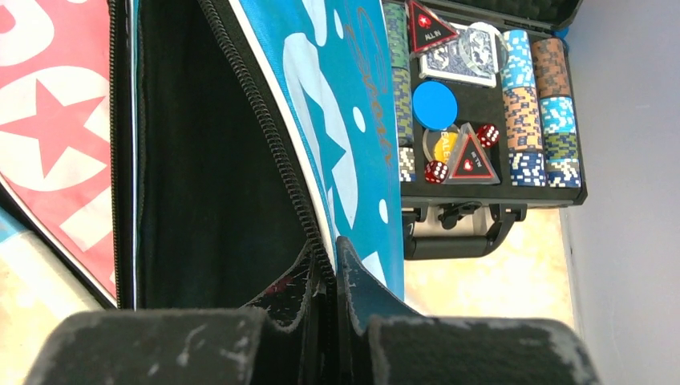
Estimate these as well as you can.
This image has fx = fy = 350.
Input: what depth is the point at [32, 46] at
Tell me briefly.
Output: Relative to the camera, the point at [32, 46] sits at a depth of 271 mm.
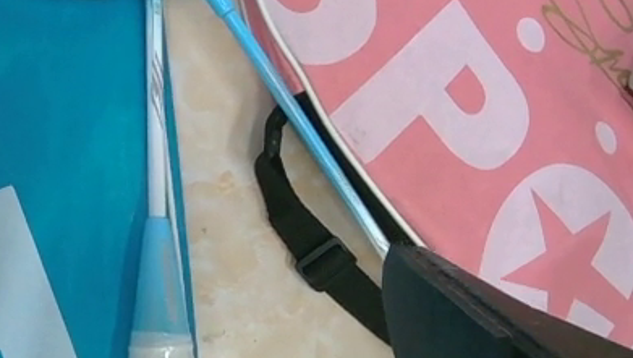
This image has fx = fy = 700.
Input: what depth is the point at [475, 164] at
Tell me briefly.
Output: Relative to the camera, the point at [475, 164] sits at a depth of 346 mm.
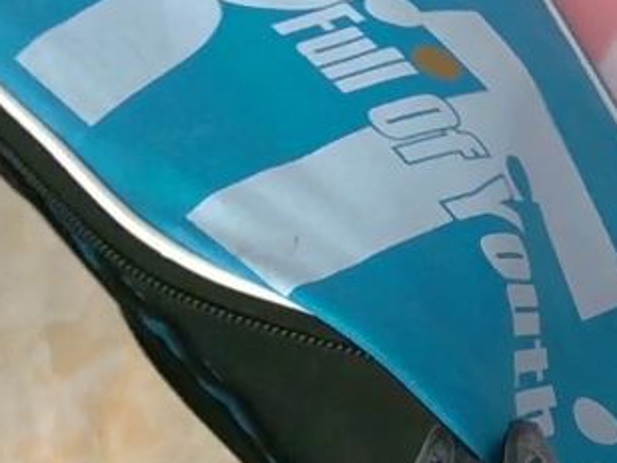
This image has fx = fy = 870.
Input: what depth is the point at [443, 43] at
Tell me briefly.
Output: Relative to the camera, the point at [443, 43] sits at a depth of 197 mm.
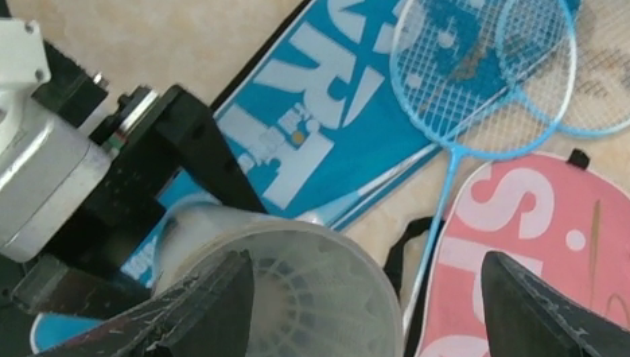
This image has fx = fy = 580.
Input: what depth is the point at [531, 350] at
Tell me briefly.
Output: Relative to the camera, the point at [531, 350] sits at a depth of 100 mm.
